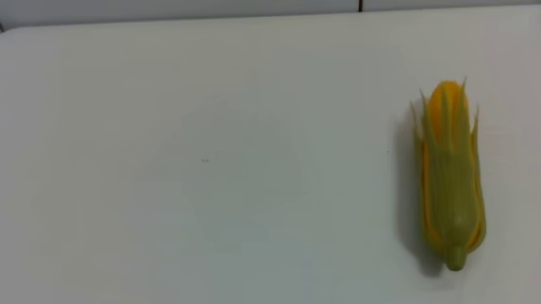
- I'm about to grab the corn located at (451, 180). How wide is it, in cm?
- ~4.6 cm
